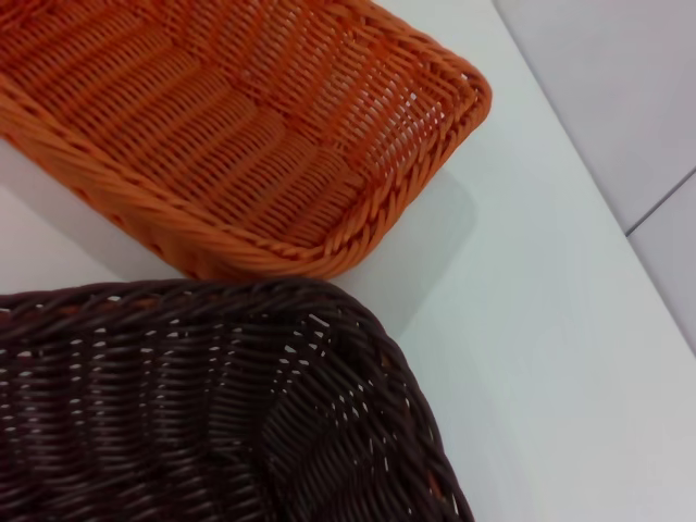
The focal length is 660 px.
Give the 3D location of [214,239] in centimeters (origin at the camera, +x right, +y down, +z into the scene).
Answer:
(-5.3, -0.9, 25.0)

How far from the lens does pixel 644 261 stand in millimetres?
465

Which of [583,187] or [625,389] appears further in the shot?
[583,187]

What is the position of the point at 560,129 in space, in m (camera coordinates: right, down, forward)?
(0.163, -0.105, 0.526)

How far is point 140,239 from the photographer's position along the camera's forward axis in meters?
0.33

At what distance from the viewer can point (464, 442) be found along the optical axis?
337 millimetres

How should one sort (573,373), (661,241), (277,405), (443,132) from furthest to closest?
(661,241)
(573,373)
(443,132)
(277,405)

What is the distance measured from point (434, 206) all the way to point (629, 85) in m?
0.17

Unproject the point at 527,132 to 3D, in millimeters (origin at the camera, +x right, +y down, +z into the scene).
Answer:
(133, -101, 509)

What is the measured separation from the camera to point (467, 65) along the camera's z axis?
1.209 ft

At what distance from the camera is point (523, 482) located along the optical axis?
1.102ft

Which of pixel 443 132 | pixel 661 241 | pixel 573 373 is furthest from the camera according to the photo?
pixel 661 241

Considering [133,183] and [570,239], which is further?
[570,239]

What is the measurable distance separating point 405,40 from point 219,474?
24.9cm

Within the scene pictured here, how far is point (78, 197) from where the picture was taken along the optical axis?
342 millimetres

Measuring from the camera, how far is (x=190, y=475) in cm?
26.2

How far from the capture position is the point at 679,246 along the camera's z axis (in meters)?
0.44

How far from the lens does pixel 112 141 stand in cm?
35.6

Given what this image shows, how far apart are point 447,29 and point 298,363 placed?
0.41 m

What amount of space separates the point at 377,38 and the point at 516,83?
0.20 metres

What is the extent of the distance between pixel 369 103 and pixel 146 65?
13.5 cm

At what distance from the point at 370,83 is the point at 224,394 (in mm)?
219

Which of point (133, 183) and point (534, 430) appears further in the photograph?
point (534, 430)
